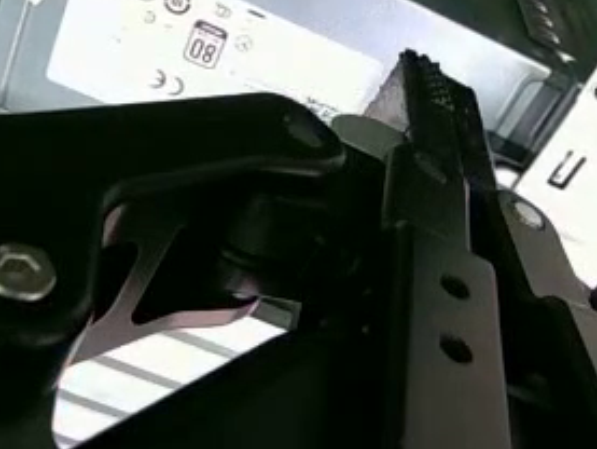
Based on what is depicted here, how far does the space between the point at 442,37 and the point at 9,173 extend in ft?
0.473

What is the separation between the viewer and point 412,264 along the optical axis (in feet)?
0.309

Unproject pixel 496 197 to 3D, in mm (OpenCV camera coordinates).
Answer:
(29, -4, 125)

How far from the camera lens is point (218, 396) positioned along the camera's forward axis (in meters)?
0.081

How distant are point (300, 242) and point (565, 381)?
0.039 m

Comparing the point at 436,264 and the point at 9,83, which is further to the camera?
the point at 9,83

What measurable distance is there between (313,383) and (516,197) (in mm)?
56

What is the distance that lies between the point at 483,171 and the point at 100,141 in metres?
0.062

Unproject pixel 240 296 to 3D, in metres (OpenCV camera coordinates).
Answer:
(-0.008, 0.010, 0.120)

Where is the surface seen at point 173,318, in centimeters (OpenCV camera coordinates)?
(-1.6, 1.2, 11.7)

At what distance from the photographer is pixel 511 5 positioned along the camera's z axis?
237mm

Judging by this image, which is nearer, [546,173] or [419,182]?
[419,182]

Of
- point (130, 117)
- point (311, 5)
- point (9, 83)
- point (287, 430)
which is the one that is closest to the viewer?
point (287, 430)

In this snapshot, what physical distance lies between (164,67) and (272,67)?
1.11 inches

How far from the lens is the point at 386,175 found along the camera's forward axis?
0.393 ft

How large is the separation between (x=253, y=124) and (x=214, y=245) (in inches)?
0.66

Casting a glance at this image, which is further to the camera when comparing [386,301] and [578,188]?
[578,188]

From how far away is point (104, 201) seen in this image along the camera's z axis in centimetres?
9.0

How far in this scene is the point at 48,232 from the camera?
0.083 m

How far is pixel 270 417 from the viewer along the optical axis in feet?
0.266

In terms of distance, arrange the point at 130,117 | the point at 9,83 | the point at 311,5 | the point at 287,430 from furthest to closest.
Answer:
the point at 9,83 > the point at 311,5 > the point at 130,117 > the point at 287,430

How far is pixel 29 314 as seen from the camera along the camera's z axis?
74 mm

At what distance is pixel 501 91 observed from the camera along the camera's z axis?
21.6 cm
